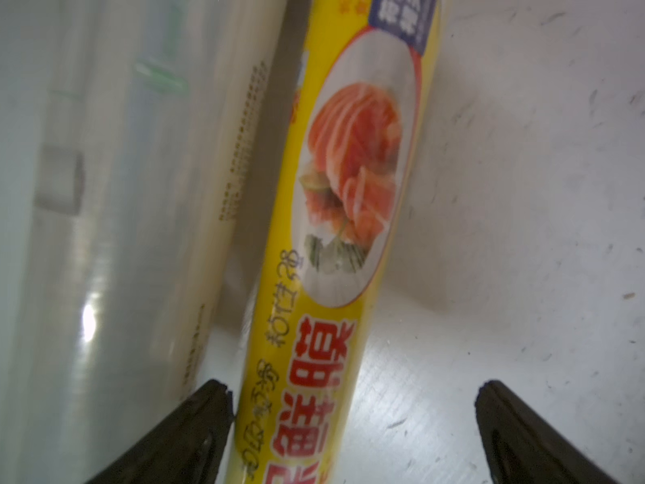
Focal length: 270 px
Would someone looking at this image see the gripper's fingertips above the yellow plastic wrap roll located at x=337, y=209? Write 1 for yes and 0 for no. 0.
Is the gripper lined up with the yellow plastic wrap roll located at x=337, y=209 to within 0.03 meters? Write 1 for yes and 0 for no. 0
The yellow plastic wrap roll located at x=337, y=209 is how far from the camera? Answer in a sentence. Relative to the camera, the yellow plastic wrap roll located at x=337, y=209 sits at a depth of 0.069 meters.
